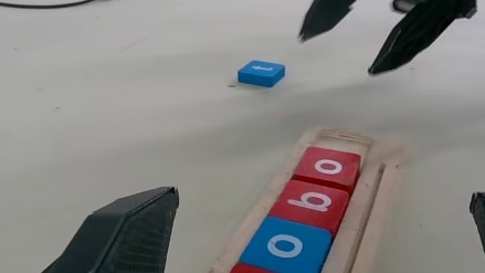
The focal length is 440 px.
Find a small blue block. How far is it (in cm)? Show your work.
Position in the image: (286, 248)
Edge pixels: (253, 236), (324, 259)
Size in the image = sqrt((324 - 253)**2 + (259 - 236)**2) = 75 px
True size ~ 3.1 cm
Distance from the camera = focal length * true size / size in the image = 440 * 3.1 / 75 = 18.2 cm
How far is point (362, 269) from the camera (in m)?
0.17
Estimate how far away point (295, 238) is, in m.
0.18
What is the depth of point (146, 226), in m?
0.08
